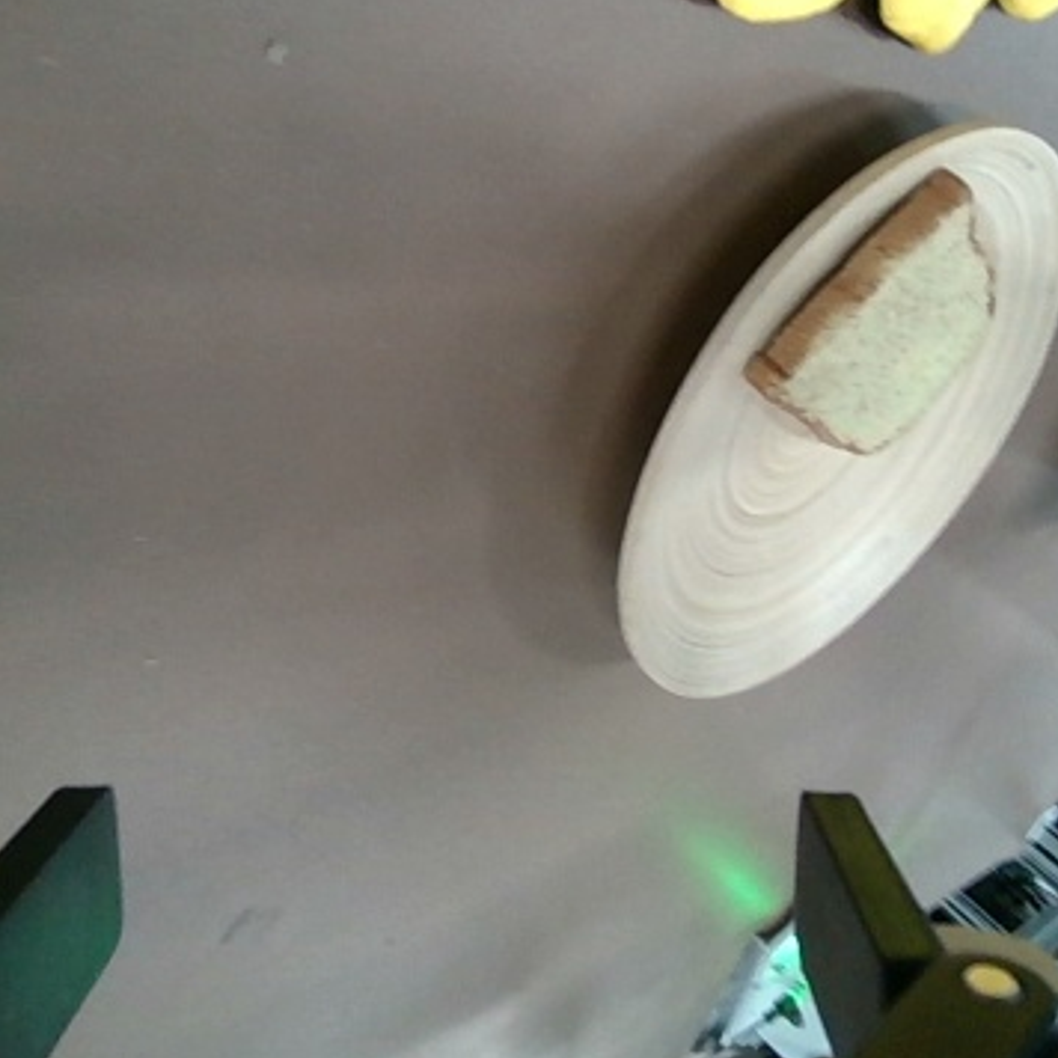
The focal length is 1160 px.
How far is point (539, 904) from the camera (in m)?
0.673
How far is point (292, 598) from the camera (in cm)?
41.1
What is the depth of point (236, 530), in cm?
37.9
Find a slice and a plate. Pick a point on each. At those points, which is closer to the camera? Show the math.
Slice: at (899, 319), depth ≈ 49.3 cm
Plate: at (768, 536), depth ≈ 57.3 cm
Comparison: 49.3 < 57.3
Closer to the camera: slice
